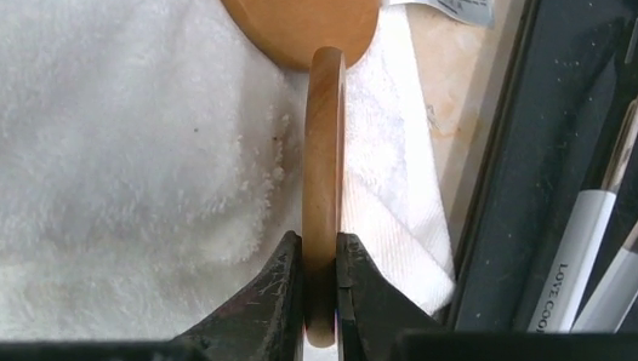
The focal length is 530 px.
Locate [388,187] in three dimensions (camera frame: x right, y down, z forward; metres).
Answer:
(0.030, 0.003, 0.220)

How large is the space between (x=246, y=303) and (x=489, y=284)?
18.8cm

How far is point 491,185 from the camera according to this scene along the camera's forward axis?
229 millimetres

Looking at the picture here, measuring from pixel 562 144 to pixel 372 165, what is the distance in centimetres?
13.4

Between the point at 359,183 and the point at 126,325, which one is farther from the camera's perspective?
the point at 359,183

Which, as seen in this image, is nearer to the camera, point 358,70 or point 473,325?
point 358,70

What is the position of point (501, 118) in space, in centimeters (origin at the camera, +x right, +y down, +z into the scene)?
(8.5, -2.9, 23.9)

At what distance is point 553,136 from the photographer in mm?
283

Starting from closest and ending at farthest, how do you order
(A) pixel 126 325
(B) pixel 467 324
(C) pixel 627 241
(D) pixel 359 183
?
(A) pixel 126 325
(D) pixel 359 183
(B) pixel 467 324
(C) pixel 627 241

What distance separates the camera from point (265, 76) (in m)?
0.172

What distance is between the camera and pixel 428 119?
0.245 metres

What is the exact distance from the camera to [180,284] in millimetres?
154

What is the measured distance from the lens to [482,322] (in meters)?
0.248

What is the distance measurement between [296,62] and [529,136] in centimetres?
15.2

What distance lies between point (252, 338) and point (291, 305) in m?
0.016

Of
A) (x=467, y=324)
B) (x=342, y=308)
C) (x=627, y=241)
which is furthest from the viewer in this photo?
(x=627, y=241)

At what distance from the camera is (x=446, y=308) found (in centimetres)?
22.4

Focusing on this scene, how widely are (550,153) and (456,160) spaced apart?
67 millimetres

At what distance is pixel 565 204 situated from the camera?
0.929 feet

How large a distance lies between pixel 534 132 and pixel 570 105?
3.7 centimetres

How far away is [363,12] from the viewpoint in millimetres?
215

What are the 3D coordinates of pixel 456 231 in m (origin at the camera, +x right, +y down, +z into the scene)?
(0.065, 0.024, 0.245)

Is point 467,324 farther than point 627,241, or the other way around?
point 627,241
